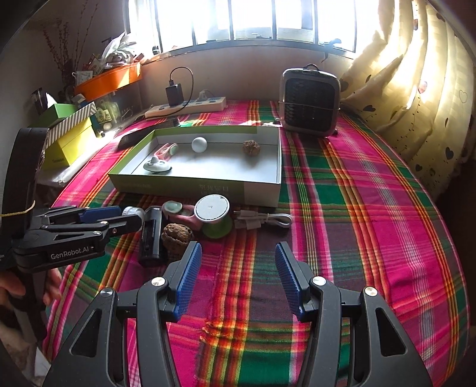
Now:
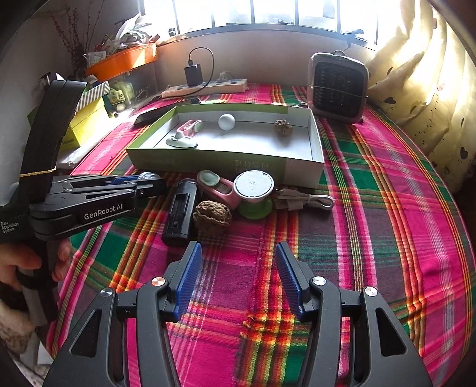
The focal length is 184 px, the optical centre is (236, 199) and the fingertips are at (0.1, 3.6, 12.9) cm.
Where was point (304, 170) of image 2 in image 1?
[262, 191]
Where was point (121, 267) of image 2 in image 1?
[105, 280]
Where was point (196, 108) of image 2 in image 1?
[173, 131]
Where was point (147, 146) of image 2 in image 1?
[126, 171]
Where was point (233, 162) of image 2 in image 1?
[198, 186]
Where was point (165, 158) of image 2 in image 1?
[142, 183]
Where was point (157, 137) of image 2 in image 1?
[136, 162]
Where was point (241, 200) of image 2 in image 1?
[201, 222]
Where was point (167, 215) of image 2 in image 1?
[141, 237]
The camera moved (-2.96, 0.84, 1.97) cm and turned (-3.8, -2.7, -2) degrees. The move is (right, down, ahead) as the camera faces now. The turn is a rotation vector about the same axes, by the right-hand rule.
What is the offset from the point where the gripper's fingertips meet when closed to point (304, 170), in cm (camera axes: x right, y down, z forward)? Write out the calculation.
Same point in image 1: (262, 191)
Lens distortion: too large to triangulate
Depth ~ 16.9 cm
Right of the camera ~ 6.6 cm
Down from the camera ~ -2.9 cm
Offset = (right, down, depth) - fingertips = (6.6, -2.9, 16.9) - (0.1, 3.6, 12.9) = (6.5, -6.5, 4.0) cm
If I closed now, would that point be between the fingertips? no
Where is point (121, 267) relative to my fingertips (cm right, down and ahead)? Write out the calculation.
Same point in image 1: (105, 280)
Lens distortion: too large to triangulate
Depth ~ 13.9 cm
Right of the camera ~ -10.8 cm
Down from the camera ~ 6.4 cm
Offset = (right, down, depth) - fingertips = (-10.8, 6.4, 13.9) - (0.1, 3.6, 12.9) = (-10.9, 2.8, 1.0) cm
If I closed now, would that point be between the fingertips? no
